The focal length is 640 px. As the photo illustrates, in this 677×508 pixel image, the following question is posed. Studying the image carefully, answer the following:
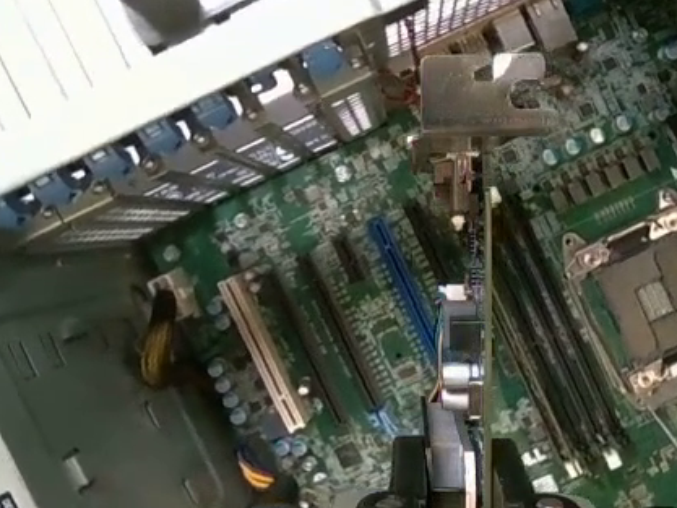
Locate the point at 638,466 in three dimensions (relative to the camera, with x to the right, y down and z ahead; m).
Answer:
(0.159, 0.113, 0.322)

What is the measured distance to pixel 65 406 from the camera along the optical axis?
24.1 cm

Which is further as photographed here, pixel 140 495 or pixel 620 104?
pixel 620 104

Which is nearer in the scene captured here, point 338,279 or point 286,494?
point 286,494

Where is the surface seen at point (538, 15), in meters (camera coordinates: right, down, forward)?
(0.094, -0.112, 0.292)

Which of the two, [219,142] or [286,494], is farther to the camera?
[286,494]

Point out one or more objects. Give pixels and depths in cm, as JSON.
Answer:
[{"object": "gpu", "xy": [460, 344], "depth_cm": 14.5}]

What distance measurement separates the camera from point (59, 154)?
0.194 m

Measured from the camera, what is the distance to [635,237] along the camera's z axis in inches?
12.49

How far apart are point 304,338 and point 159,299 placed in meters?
0.075

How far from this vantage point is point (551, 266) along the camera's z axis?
0.324m

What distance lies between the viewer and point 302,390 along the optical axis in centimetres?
32.9

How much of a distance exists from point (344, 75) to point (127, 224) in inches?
5.01

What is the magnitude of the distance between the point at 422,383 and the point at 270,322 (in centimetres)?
8.7

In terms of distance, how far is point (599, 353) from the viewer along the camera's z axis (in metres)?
0.321

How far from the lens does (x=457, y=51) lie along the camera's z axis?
31.3 centimetres

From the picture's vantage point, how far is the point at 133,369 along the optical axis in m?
0.297

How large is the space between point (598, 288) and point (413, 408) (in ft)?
0.380
